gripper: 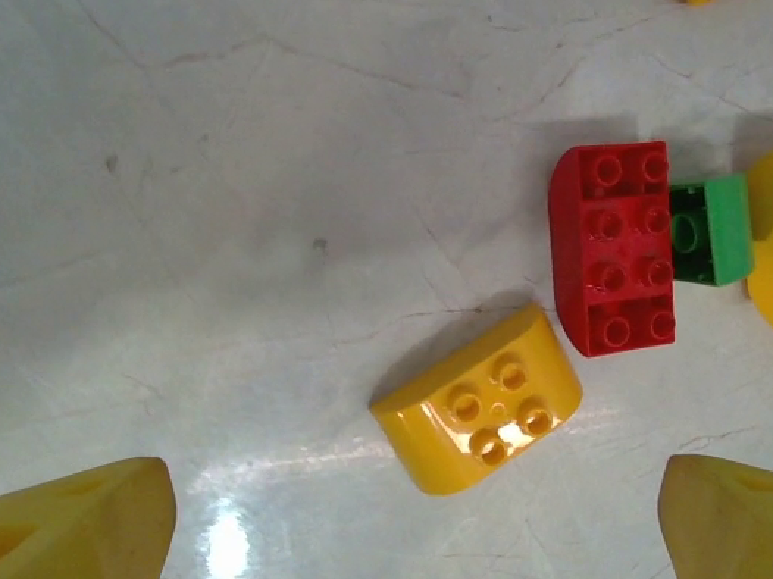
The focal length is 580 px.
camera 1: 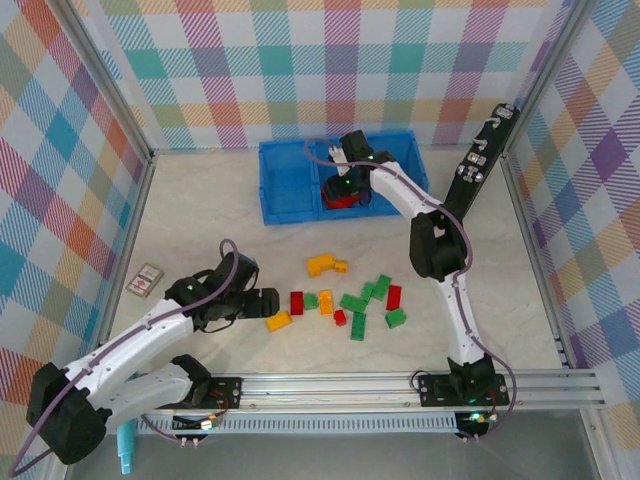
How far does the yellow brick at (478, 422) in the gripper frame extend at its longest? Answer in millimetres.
approximately 60 mm
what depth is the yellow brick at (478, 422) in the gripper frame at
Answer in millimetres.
approximately 167 mm
